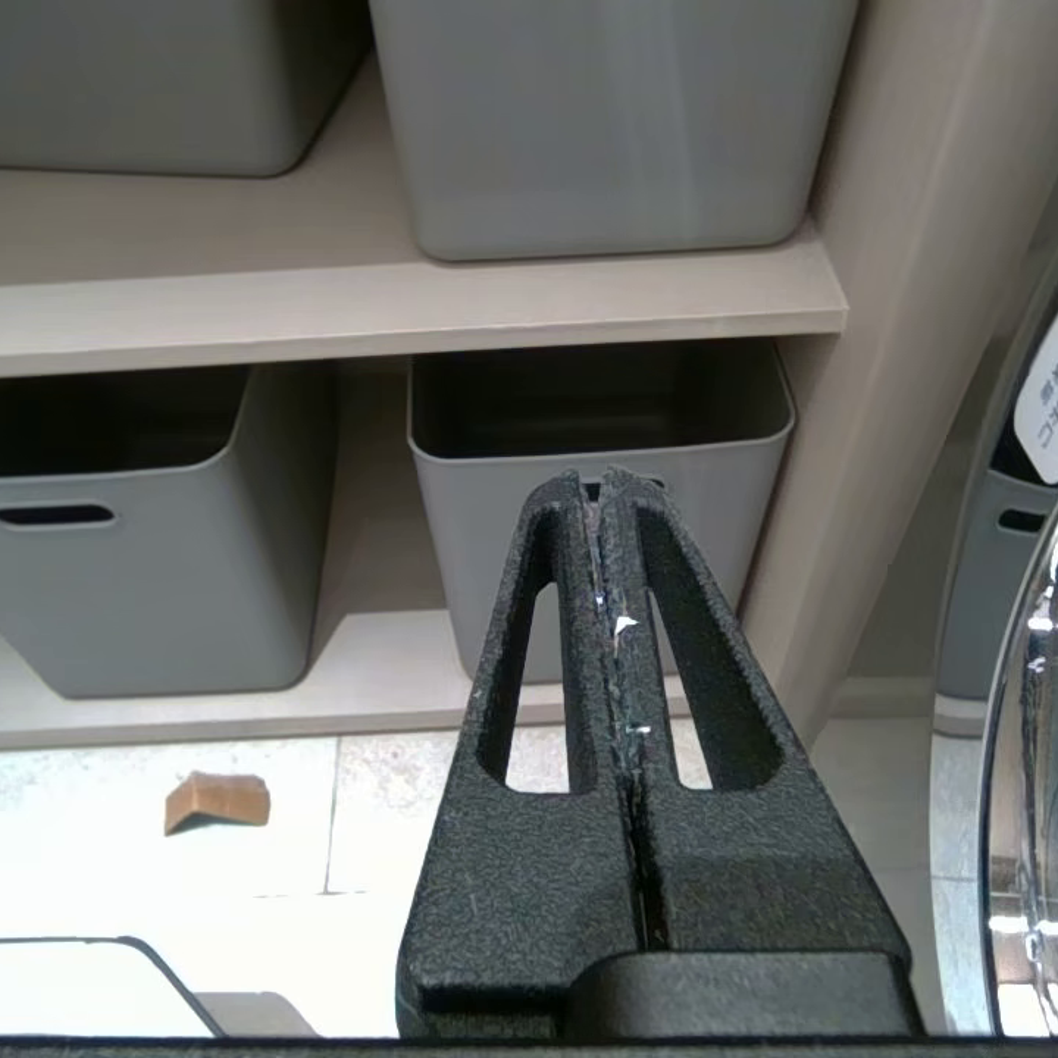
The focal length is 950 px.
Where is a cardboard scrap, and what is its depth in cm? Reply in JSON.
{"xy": [213, 798], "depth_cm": 81.4}
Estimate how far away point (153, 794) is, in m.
0.826
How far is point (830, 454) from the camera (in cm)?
56.1
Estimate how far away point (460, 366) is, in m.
0.890
